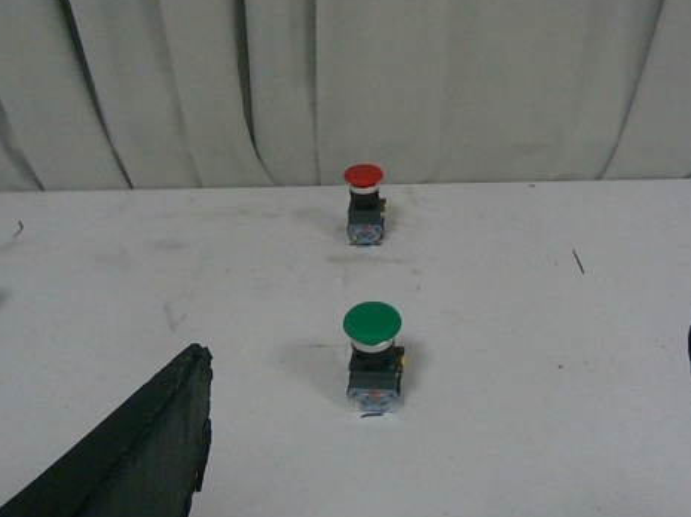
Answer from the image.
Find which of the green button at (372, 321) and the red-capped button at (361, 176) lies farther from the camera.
the red-capped button

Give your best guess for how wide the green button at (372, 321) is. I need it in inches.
about 1.5 inches

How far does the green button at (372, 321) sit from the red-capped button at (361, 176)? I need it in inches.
about 8.4 inches

